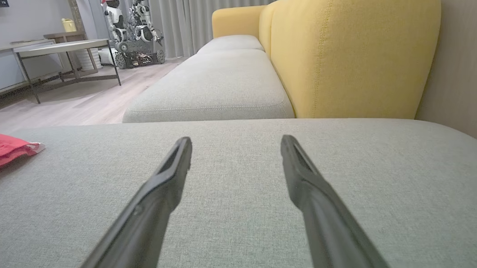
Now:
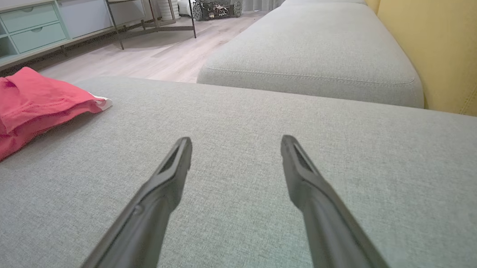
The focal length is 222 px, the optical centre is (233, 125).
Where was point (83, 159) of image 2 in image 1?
[28, 186]
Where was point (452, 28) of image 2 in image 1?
[297, 65]
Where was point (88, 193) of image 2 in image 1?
[38, 204]
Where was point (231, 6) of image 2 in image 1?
[155, 54]
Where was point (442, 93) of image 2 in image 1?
[300, 107]
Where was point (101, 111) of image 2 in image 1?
[36, 153]
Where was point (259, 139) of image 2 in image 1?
[166, 150]
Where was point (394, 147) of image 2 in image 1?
[247, 140]
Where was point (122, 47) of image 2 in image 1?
[38, 101]
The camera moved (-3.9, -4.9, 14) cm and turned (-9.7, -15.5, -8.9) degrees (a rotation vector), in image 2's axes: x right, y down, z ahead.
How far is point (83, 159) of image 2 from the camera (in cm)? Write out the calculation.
Same point in image 1: (28, 186)
Lens distortion: too large to triangulate
Depth by eye ~ 25.0 cm
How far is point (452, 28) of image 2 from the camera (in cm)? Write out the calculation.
Same point in image 1: (297, 65)
Lens distortion: too large to triangulate
Depth by eye ~ 42.7 cm
